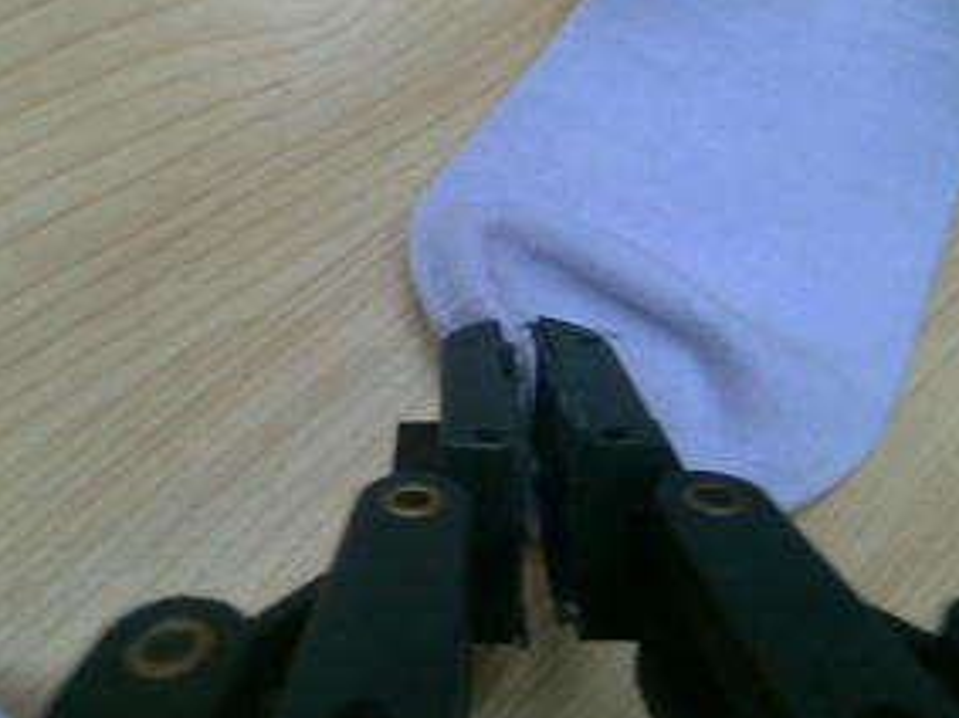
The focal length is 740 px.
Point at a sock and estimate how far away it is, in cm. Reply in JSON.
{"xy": [770, 174], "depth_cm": 12.3}
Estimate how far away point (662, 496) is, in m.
0.07
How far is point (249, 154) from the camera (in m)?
0.13
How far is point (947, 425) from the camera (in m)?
0.12
